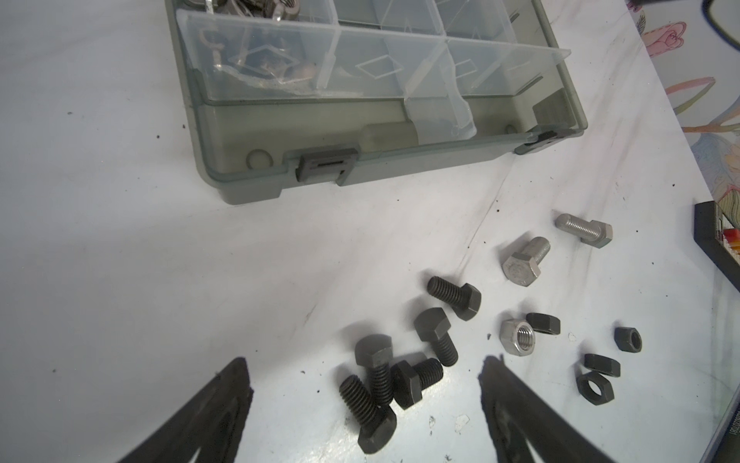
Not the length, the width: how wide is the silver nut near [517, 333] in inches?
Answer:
1.1 inches
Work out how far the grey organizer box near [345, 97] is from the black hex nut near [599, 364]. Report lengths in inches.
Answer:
11.7 inches
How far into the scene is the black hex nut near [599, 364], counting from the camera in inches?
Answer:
8.8 inches
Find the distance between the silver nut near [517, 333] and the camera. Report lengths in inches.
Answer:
8.0 inches
